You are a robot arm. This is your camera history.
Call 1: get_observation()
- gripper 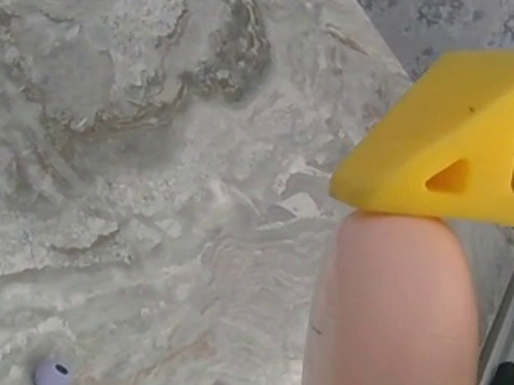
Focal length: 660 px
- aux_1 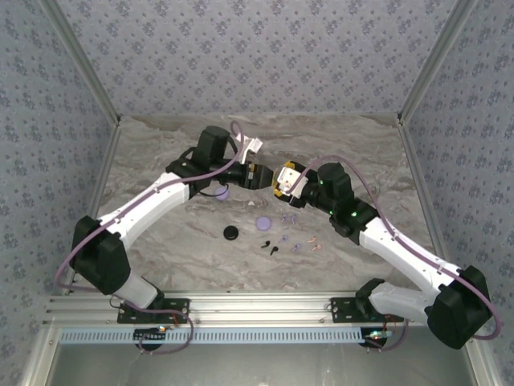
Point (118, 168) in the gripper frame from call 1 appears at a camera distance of 0.386 meters.
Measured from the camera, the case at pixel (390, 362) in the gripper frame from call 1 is 0.082 meters away.
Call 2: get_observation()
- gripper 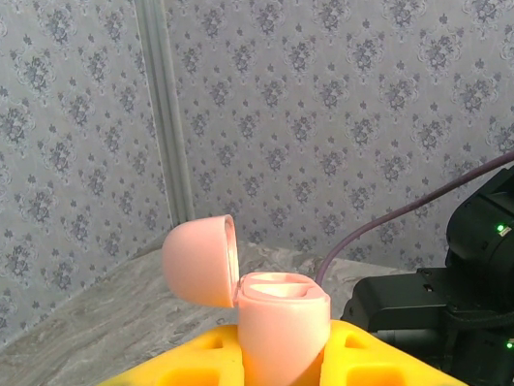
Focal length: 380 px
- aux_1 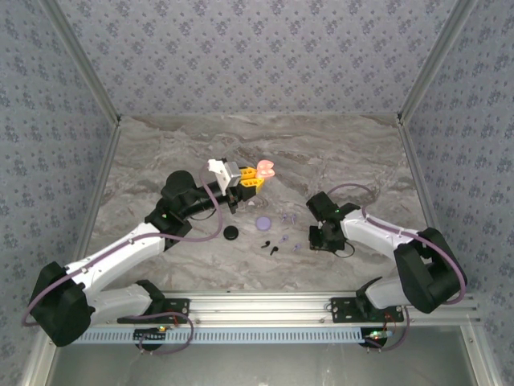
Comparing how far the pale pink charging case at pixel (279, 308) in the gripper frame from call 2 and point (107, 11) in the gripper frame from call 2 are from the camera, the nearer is the pale pink charging case at pixel (279, 308) in the gripper frame from call 2.
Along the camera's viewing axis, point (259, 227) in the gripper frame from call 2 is 0.856 meters out.
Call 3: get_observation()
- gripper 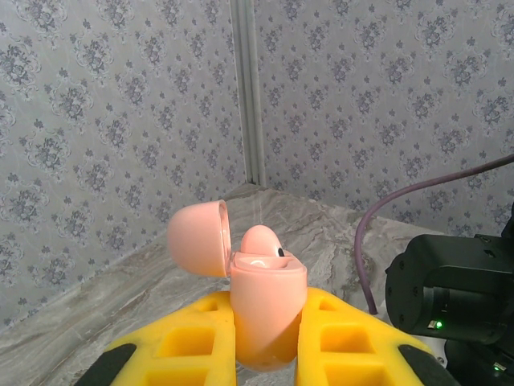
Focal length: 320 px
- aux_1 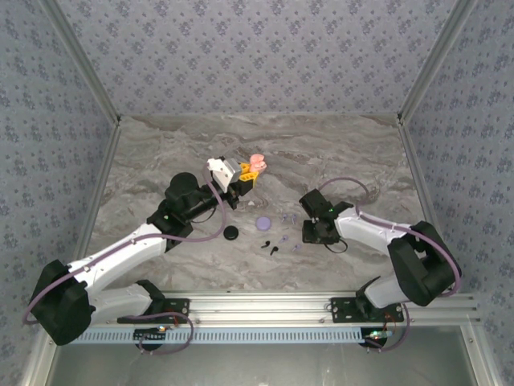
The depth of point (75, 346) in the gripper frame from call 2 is 0.546 meters.
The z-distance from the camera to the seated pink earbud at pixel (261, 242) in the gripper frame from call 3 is 0.103 meters.
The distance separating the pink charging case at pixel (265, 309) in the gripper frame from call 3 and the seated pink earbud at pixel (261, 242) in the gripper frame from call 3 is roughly 0.030 meters.
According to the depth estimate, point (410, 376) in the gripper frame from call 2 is 0.063 meters from the camera.
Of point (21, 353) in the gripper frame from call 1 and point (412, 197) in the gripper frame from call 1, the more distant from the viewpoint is point (21, 353) in the gripper frame from call 1.
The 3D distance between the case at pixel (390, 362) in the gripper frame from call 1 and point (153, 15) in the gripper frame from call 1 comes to 0.399 meters.
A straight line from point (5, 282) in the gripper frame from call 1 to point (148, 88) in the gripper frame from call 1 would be 0.155 meters long.
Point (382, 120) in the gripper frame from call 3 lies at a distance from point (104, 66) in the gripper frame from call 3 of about 0.548 meters.
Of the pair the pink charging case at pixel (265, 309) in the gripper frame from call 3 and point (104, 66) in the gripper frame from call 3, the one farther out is point (104, 66) in the gripper frame from call 3.
